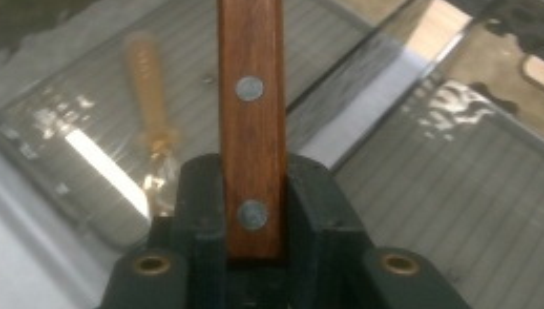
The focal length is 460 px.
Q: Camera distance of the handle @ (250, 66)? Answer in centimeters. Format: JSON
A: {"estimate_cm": 9.3}
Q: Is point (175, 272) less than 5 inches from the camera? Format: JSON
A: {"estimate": true}
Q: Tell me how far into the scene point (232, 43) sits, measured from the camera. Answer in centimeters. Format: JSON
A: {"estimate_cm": 9.3}
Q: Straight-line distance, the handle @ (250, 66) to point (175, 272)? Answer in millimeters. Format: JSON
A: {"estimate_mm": 45}
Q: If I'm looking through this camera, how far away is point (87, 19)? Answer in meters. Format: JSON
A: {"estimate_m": 0.292}
